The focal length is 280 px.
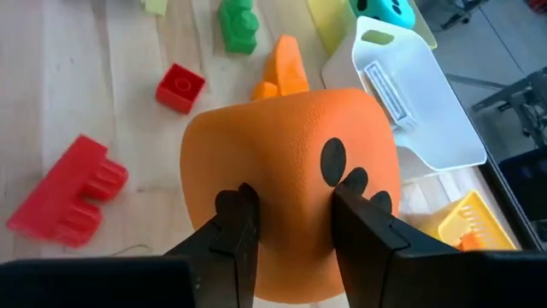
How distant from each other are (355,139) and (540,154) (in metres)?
2.863

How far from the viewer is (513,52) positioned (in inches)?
135.63

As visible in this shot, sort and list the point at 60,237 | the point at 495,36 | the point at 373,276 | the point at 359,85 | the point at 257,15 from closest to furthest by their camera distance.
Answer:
1. the point at 373,276
2. the point at 60,237
3. the point at 359,85
4. the point at 257,15
5. the point at 495,36

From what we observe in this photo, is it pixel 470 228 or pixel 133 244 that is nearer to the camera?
pixel 133 244

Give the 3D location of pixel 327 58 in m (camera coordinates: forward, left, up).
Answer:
(0.398, -0.080, 0.135)

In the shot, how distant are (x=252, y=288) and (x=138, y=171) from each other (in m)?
0.167

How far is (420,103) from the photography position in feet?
1.266

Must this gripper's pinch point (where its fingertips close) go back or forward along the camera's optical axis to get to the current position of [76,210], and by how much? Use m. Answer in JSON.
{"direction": "forward", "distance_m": 0.056}

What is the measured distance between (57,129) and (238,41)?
0.187m

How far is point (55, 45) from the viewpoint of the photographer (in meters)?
0.225

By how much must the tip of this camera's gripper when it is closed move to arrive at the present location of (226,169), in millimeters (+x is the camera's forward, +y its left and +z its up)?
(1, 28, 12)

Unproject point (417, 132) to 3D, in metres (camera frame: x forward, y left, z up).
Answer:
(0.389, -0.204, 0.029)

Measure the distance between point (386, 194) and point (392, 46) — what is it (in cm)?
32.9

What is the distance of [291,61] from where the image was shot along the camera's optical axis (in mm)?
307

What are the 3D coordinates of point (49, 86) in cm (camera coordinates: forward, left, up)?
(21.0, 17.0, 5.0)

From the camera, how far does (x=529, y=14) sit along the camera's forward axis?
442.4 cm

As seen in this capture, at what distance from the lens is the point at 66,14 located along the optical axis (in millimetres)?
240

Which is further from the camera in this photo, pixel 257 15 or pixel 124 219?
pixel 257 15

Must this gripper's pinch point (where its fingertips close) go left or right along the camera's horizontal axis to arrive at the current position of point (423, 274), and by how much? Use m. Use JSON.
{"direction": "right", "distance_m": 0.016}

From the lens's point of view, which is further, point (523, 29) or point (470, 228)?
point (523, 29)

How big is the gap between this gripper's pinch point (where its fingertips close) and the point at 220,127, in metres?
0.042

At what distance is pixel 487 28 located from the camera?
3750 mm

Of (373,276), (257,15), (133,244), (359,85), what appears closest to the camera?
(373,276)

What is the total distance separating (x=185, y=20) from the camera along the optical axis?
0.993 ft

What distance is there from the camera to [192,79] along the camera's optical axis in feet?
0.817

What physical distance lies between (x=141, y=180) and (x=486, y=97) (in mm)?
3288

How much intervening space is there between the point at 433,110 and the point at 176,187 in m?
0.340
